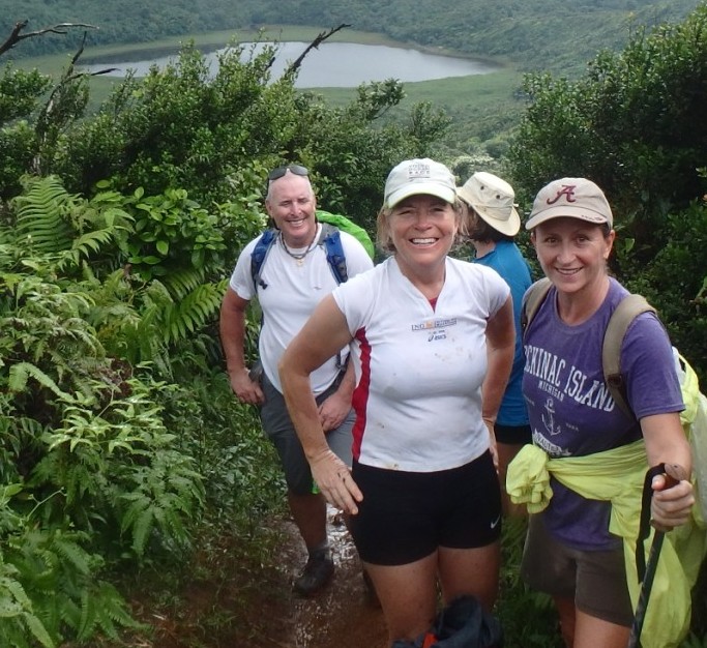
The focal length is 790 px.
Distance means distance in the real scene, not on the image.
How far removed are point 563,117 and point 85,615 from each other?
15.3 feet

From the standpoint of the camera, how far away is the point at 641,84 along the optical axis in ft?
17.6

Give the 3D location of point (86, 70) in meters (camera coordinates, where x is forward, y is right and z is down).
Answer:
(8.44, -2.87, -2.72)

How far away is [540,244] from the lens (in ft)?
8.09

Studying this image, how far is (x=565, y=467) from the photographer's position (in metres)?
2.52

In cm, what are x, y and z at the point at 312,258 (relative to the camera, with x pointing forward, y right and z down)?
(381, -20, -32)

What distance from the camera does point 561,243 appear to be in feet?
7.90

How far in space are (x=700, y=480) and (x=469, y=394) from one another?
763mm

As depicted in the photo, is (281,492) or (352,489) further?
(281,492)

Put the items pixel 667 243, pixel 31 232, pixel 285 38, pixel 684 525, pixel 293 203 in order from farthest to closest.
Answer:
pixel 285 38
pixel 31 232
pixel 667 243
pixel 293 203
pixel 684 525

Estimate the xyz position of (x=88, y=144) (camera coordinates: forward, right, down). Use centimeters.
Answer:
(678, -229, -155)

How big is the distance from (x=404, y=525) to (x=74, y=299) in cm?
288

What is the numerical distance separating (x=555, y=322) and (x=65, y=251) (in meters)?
4.20

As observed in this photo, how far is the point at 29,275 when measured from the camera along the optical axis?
4.82 m

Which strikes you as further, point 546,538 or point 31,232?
point 31,232

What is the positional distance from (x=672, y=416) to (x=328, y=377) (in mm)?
1923

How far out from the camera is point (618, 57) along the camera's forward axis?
6242mm

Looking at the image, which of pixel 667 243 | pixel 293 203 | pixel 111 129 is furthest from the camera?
pixel 111 129

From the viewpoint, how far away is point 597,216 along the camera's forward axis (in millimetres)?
2357

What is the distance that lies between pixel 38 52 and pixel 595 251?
142 feet

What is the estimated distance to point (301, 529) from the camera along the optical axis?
4.31 metres

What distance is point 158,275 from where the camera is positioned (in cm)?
621

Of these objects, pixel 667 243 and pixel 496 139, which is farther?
pixel 496 139
